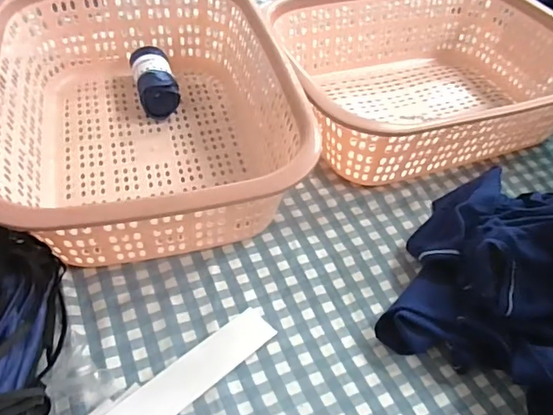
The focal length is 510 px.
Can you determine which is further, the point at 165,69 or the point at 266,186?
the point at 165,69

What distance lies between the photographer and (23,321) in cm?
34.5

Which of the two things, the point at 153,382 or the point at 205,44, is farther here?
the point at 205,44

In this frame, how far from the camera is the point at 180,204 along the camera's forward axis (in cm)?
37.8

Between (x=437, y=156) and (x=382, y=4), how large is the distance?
255 millimetres

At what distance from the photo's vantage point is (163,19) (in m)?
0.638

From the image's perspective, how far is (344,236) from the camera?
0.497 meters

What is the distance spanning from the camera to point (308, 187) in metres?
0.542

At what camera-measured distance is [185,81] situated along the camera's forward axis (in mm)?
641

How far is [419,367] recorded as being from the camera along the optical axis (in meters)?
0.406

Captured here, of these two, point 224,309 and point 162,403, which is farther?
point 224,309

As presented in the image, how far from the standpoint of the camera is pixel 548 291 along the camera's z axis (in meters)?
0.381

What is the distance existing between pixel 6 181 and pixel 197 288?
177 mm

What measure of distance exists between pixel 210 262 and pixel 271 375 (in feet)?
0.403

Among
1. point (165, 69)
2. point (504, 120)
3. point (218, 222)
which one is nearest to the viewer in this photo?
point (218, 222)

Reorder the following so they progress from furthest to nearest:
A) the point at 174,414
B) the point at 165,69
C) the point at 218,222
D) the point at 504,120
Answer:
the point at 165,69 → the point at 504,120 → the point at 218,222 → the point at 174,414

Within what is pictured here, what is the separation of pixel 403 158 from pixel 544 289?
0.185 meters

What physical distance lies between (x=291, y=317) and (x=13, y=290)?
0.212 m

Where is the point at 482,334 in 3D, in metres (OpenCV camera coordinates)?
(0.162, 0.100, 0.386)

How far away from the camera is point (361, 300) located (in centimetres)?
44.7

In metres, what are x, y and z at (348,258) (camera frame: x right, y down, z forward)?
(0.070, 0.049, 0.478)

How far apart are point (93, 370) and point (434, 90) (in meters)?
0.541

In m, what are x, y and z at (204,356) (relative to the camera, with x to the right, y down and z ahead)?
(-0.057, 0.119, 0.399)
